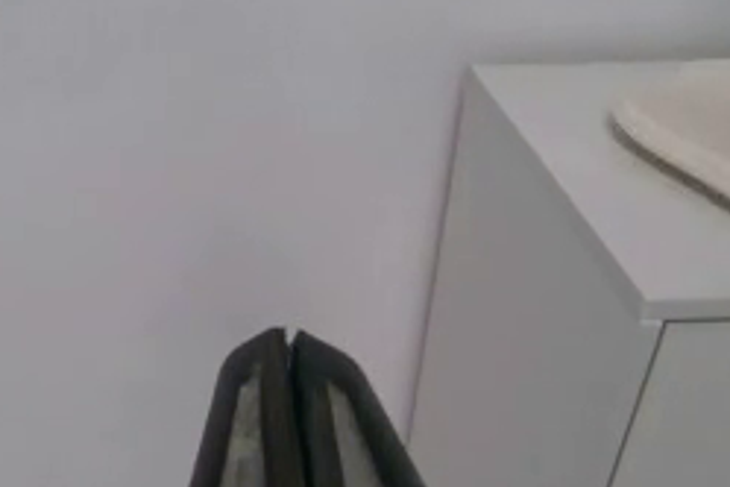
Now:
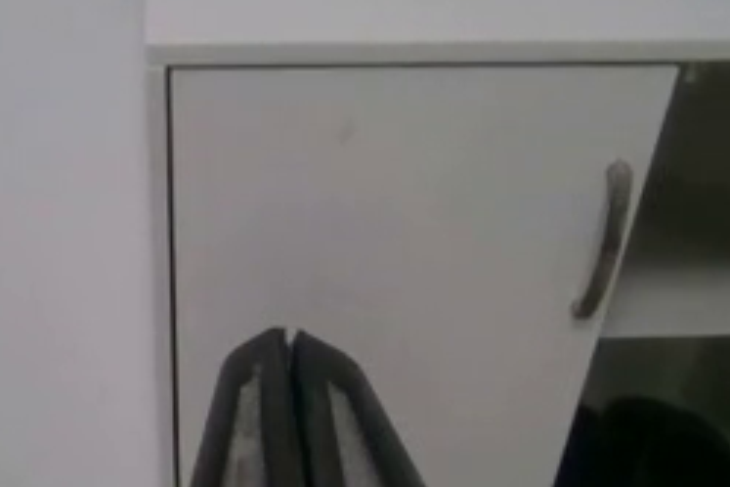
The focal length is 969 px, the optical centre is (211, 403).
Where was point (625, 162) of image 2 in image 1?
out of view
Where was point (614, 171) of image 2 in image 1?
out of view
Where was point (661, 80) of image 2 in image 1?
out of view
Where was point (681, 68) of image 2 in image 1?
out of view
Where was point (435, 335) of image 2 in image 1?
out of view
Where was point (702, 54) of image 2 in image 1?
out of view
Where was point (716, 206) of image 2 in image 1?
out of view
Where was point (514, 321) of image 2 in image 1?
out of view
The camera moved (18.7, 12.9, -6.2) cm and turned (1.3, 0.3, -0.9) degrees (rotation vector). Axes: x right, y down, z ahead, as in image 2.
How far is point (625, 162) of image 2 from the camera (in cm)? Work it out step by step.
Match in image 1: out of view, so can't triangulate
Estimated depth ~ 46.0 cm
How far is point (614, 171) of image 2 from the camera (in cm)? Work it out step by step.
Match in image 1: out of view, so can't triangulate
Estimated depth ~ 46.0 cm
